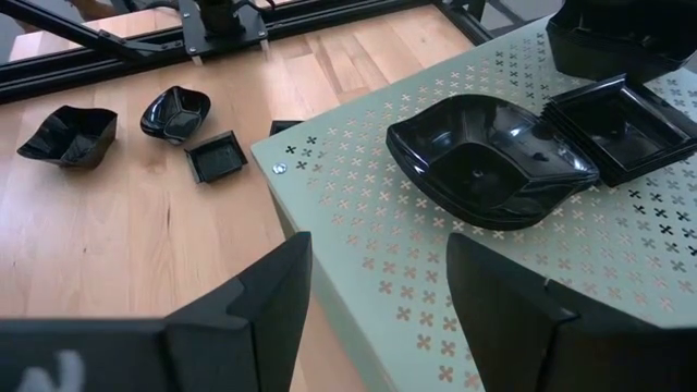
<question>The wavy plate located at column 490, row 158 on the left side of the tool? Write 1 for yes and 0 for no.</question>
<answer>0</answer>
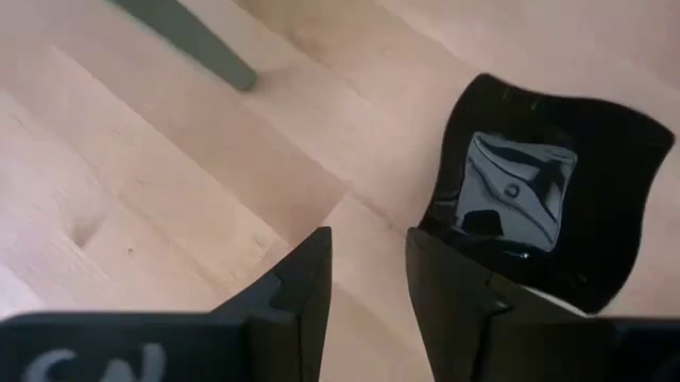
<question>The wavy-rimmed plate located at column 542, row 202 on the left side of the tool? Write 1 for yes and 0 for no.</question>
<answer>0</answer>
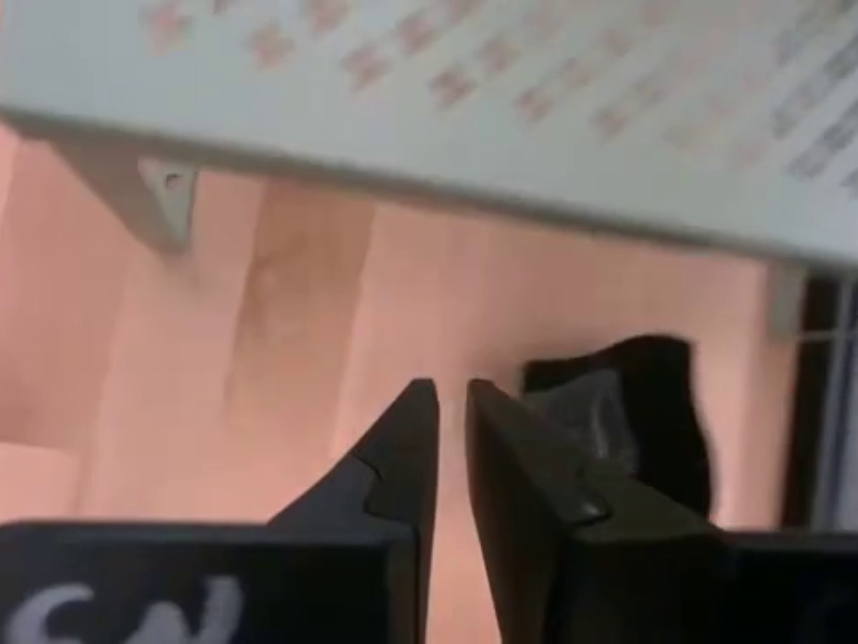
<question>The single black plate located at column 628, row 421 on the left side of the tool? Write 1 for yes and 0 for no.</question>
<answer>0</answer>
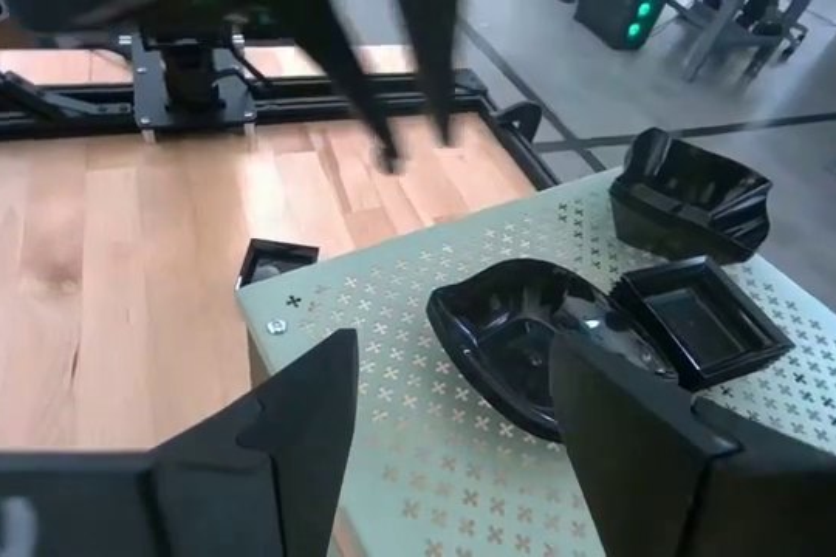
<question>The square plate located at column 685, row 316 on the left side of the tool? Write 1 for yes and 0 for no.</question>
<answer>0</answer>
